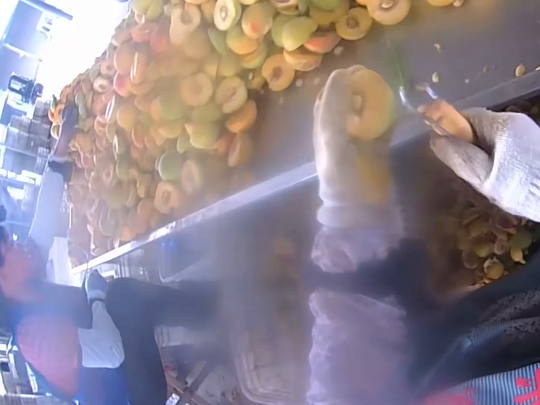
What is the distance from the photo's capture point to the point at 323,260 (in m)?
0.323

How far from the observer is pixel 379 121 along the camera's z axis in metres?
0.297

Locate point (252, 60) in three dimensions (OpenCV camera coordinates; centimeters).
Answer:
(-4.0, -22.7, 58.0)

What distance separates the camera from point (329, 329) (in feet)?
1.037

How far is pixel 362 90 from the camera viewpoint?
0.985ft

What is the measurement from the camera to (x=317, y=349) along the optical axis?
324mm

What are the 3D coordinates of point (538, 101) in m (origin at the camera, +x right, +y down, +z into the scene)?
(0.459, -0.175, 0.495)

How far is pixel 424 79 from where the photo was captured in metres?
0.405

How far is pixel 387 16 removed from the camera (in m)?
0.433

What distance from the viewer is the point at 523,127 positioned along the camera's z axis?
22.0cm

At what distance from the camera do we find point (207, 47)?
1.976 feet
